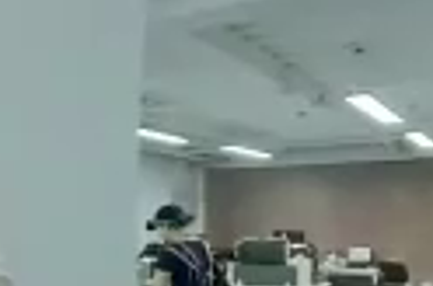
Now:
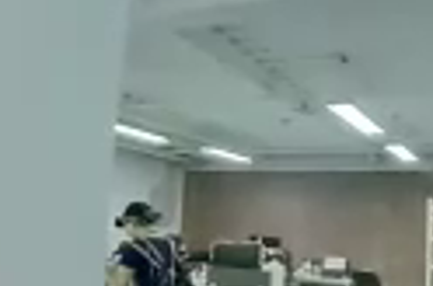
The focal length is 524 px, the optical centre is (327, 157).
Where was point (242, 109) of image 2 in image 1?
[260, 106]
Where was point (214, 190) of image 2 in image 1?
[237, 187]
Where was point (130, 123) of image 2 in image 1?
[152, 127]
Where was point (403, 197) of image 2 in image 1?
[425, 184]
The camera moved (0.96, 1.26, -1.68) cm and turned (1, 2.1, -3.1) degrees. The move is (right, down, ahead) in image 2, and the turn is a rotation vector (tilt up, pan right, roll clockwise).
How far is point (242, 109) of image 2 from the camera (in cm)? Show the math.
Match in image 1: (260, 106)
Lens distortion: small
Without the rotation = (260, 106) rotated by (-1, -2.1, 3.1) degrees = (243, 111)
Disparity in y = 111 - 109 = 2 px, too small to triangulate
Depth ≈ 447.2 cm
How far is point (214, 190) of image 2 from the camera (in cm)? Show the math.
Match in image 1: (237, 187)
Lens distortion: small
Without the rotation = (237, 187) rotated by (-1, -2.1, 3.1) degrees = (215, 191)
Disparity in x = 215 - 214 = 1 px, too small to triangulate
Depth ≈ 524.7 cm
